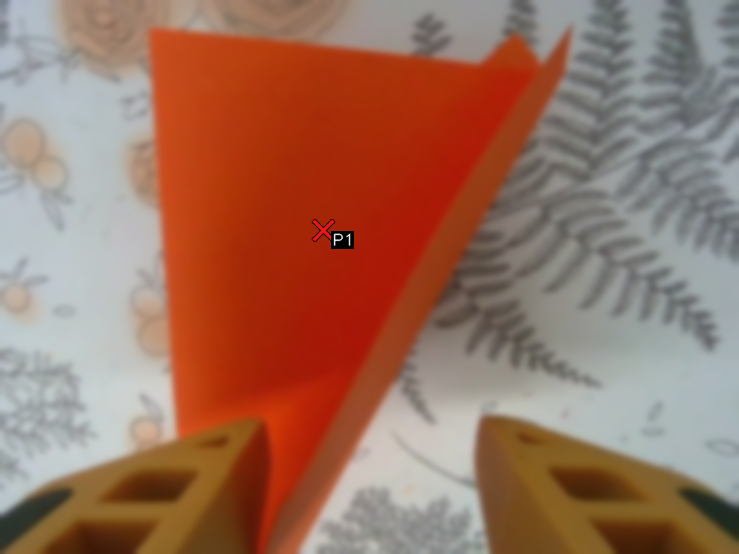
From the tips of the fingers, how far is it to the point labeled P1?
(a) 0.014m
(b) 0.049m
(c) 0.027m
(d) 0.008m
b

